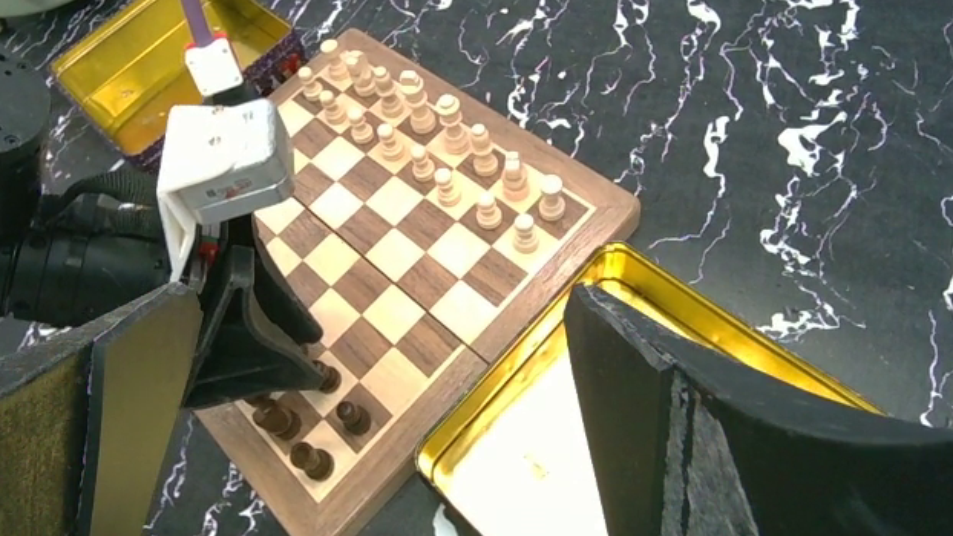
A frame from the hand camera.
**Question:** Give me the fingertip distance to the gold tray at pixel <527, 458>.
**Answer:** roughly 262 mm

